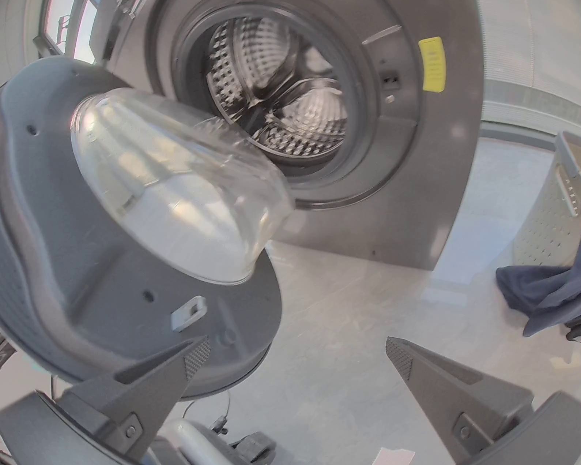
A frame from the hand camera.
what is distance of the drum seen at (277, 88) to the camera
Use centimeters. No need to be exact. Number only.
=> 48
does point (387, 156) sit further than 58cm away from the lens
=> no
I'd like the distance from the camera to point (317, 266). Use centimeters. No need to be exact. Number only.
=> 60
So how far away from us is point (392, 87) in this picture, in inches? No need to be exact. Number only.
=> 6
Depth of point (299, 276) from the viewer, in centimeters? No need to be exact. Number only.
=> 61
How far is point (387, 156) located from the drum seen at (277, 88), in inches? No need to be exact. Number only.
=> 17
